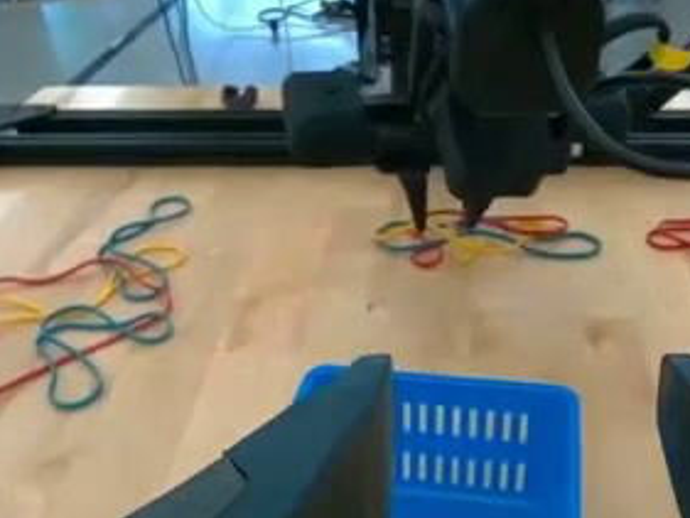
From the camera, how far is pixel (x=460, y=315), in millimetres?
457 mm
Tell me the depth offset from pixel (x=185, y=212) to pixel (x=303, y=60). I need it in millimetres.
2677 mm
Measured from the camera, is pixel (x=74, y=177) farther than pixel (x=450, y=293)? Write 1 for yes and 0 for no.
1
Pixel (x=138, y=20) is how far from the camera, in millimetres?
4039 mm
What distance separates pixel (x=531, y=403) from the camera, in millimetres?
317 mm
What distance separates pixel (x=138, y=20) from pixel (x=185, y=212), in millimetres?
3733 mm
Compute the norm of the vector from pixel (x=531, y=403) to pixel (x=450, y=293). I need it in millimetres.
165 mm
